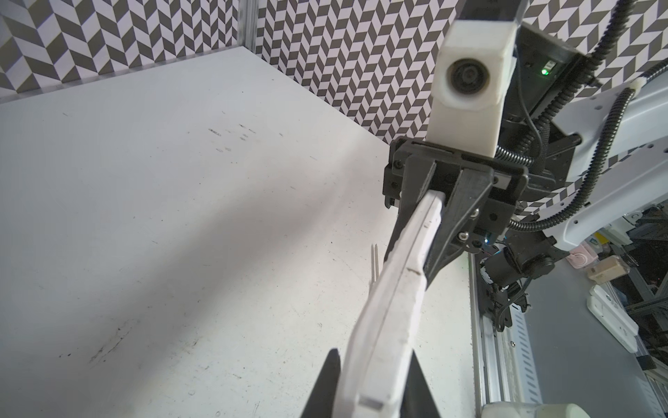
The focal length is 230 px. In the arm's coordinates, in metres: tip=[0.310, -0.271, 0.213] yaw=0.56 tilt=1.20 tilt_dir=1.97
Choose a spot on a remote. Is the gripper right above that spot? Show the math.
Remote: at (390, 307)
Going straight down, the gripper lands at: (358, 365)
Error right in the picture ≈ -0.005 m (as if seen from straight overhead; perspective puts the point's pixel right of the landing spot)
Error up in the picture ≈ 0.007 m
Picture right, in the arm's axes = (cos(yaw), sin(yaw)) = (cos(0.56), sin(0.56)) = (0.847, 0.531)
Picture up, in the arm's axes = (-sin(yaw), cos(yaw)) = (-0.531, 0.847)
Move = error right · picture right + error up · picture up = -0.005 · (0.847, 0.531) + 0.007 · (-0.531, 0.847) = (-0.008, 0.003) m
Goal = tip + move = (0.310, -0.271) + (-0.008, 0.003) = (0.302, -0.268) m
Length of the move = √((-0.008)² + 0.003²) = 0.009 m
Lined up (within 0.02 m)? 0.009 < 0.02, so yes
